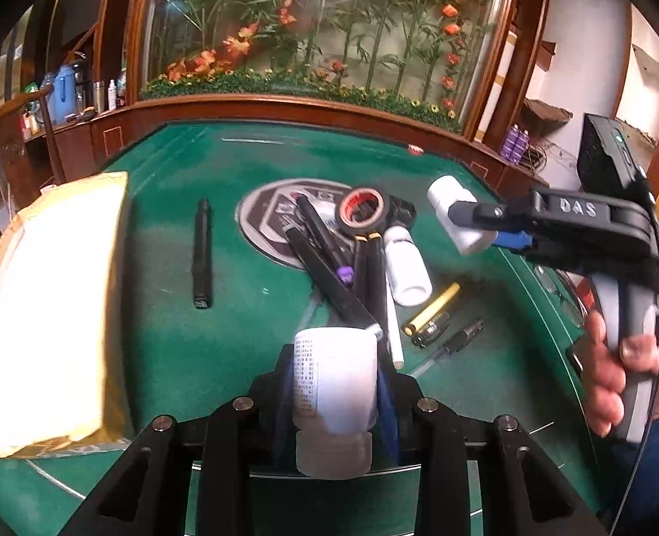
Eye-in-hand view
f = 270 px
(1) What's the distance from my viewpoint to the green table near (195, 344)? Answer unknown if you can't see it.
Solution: 0.172 m
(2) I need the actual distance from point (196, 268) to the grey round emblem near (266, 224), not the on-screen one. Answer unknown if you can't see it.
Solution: 0.099 m
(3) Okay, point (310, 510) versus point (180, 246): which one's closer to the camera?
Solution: Point (310, 510)
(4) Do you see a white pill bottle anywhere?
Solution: Yes
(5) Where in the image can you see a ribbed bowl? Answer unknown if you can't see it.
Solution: unknown
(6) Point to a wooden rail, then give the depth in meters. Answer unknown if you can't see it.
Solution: (293, 108), 1.093 m
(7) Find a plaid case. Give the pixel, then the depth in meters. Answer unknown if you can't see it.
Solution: unknown
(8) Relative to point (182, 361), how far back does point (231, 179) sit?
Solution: 0.198 m
